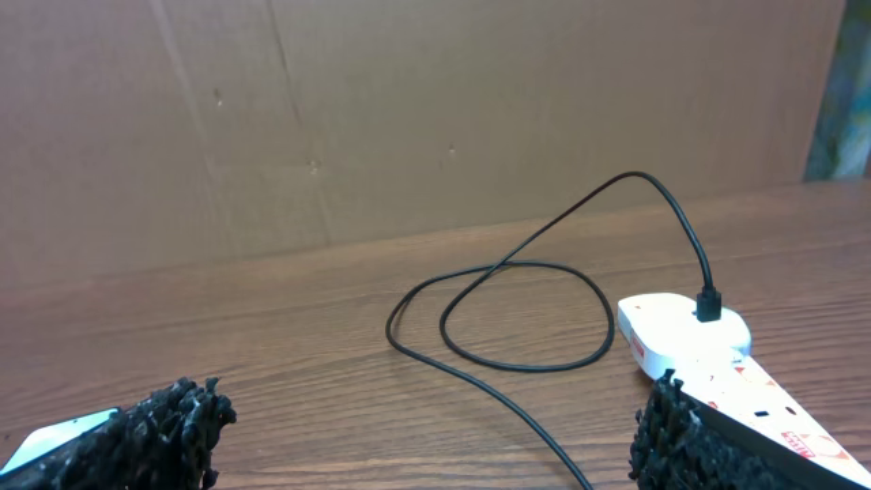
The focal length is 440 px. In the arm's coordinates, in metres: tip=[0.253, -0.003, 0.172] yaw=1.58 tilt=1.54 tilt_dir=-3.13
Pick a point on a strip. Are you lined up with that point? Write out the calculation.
Strip: at (682, 328)
Spot straight below the gripper: below the image
Offset right in the image ≈ 0.151 m
Offset up in the image ≈ 0.173 m
Image right, in the arm's axes = (cos(yaw), sin(yaw)) = (cos(1.58), sin(1.58)) = (-0.009, 1.000)
Image up, in the arm's axes = (-sin(yaw), cos(yaw)) = (-1.000, -0.009)
Move = offset right × image right + offset up × image up = 0.151 × (-0.009, 1.000) + 0.173 × (-1.000, -0.009) = (-0.174, 0.149) m
Goal = tip + move = (0.253, -0.003) + (-0.174, 0.149) = (0.079, 0.146) m
Length of the move = √((-0.174)² + 0.149²) = 0.229 m
Lined up (within 0.02 m)? 0.229 ≥ 0.02, so no
